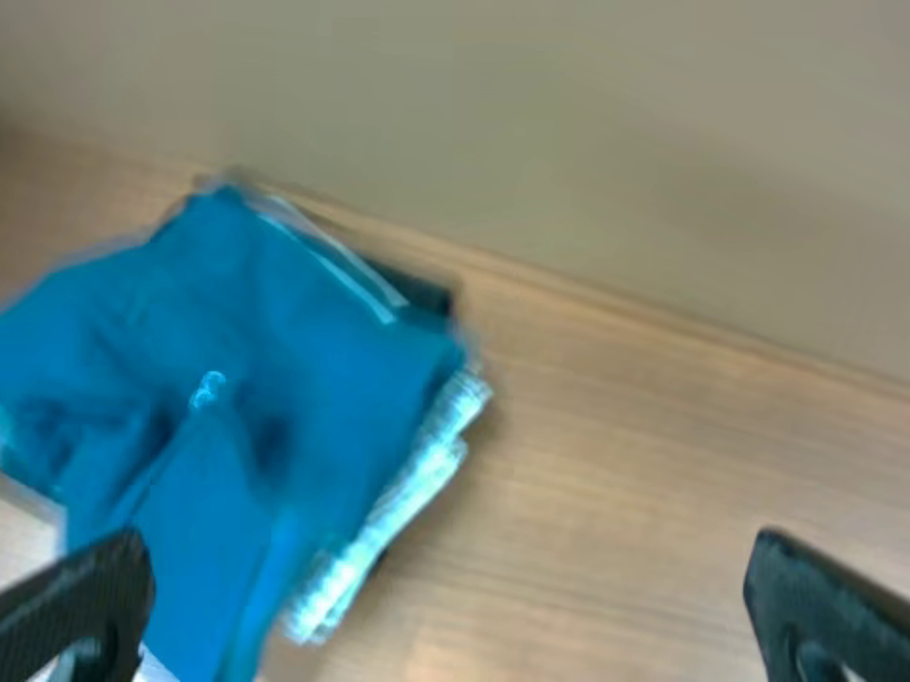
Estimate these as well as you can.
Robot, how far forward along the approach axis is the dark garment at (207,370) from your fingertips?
22.6 cm more.
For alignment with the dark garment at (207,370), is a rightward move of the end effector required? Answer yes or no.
No.
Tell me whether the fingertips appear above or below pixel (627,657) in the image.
In the image, the fingertips are above pixel (627,657).
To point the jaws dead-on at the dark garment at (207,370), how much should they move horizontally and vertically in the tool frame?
Move the gripper 13.6 cm left and 9.1 cm down.
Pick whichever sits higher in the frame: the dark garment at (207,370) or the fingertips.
In the frame, the dark garment at (207,370) appears higher than the fingertips.
